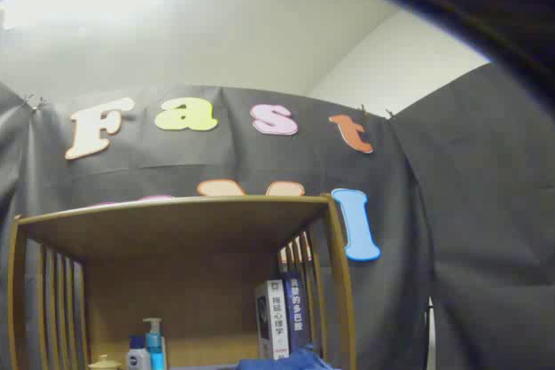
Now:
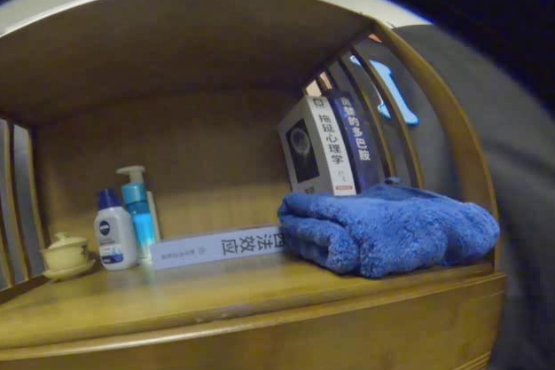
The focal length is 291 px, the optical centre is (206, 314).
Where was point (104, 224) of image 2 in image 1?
[133, 358]
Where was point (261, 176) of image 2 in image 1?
[238, 328]
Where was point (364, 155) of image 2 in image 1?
[298, 326]
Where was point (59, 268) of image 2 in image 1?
out of view
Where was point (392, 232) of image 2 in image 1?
out of view
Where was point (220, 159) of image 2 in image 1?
[213, 312]
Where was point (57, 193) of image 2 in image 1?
[99, 324]
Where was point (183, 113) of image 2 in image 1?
[191, 272]
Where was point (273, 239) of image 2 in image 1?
out of view
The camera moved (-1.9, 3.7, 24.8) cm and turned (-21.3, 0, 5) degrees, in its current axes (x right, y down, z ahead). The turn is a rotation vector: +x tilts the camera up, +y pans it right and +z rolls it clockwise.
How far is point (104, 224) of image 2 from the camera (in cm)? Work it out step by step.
Match in image 1: (133, 358)
Lens distortion: too large to triangulate
Depth ≈ 36.7 cm
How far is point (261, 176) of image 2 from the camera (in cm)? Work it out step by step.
Match in image 1: (238, 328)
Lens distortion: too large to triangulate
Depth ≈ 45.1 cm
